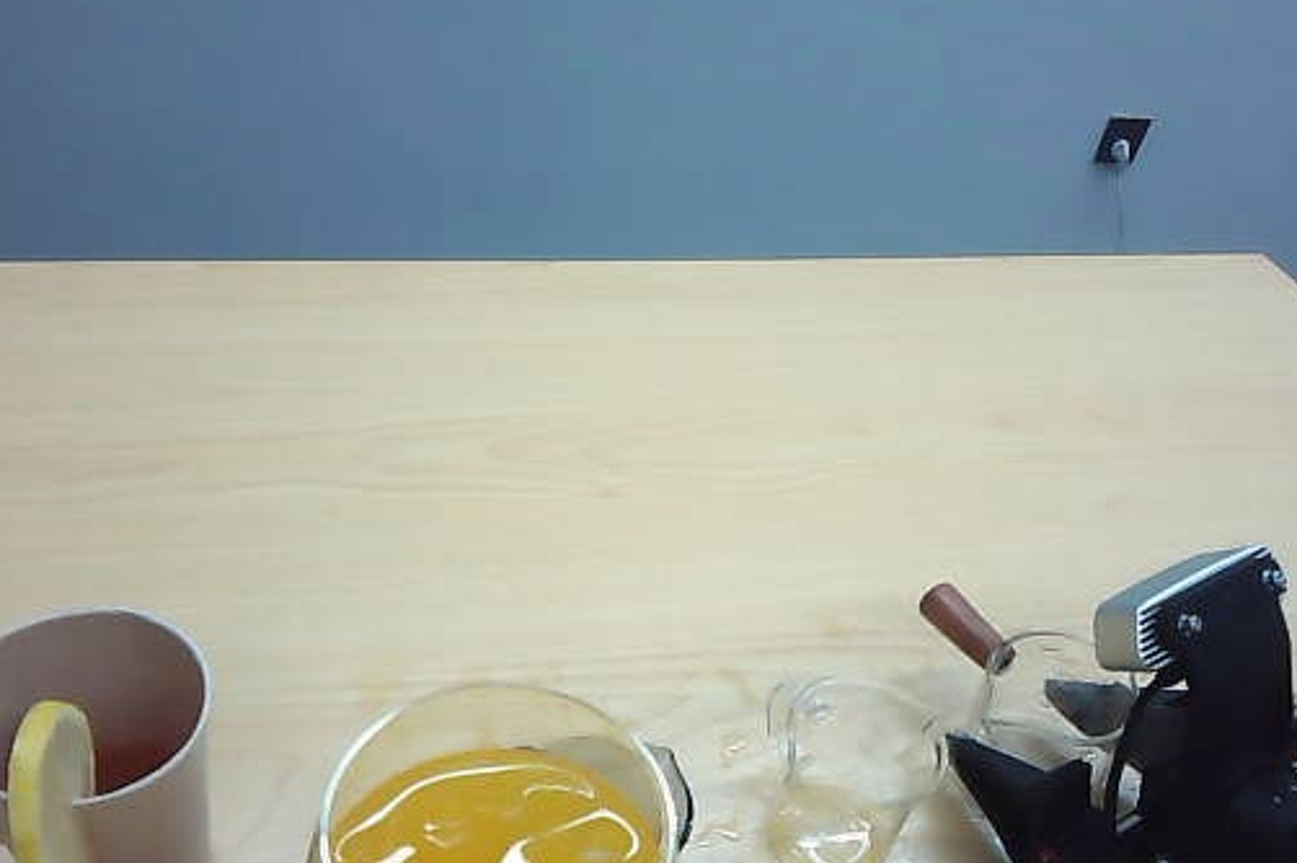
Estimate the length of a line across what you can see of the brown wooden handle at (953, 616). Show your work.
Real span ≈ 3.9 cm
Opposite edges: (928, 591), (992, 654)
Span in the image = √((992 − 928)² + (654 − 591)²) = 90 px
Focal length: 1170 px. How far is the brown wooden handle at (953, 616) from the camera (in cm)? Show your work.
Depth = focal length × real span / span in the image = 1170 × 3.9 / 90 = 50.7 cm
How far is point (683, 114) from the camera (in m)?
1.839
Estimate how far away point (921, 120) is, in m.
2.002
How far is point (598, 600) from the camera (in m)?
0.538
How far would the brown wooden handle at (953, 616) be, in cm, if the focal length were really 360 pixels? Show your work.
Depth = focal length × real span / span in the image = 360 × 3.9 / 90 = 15.6 cm
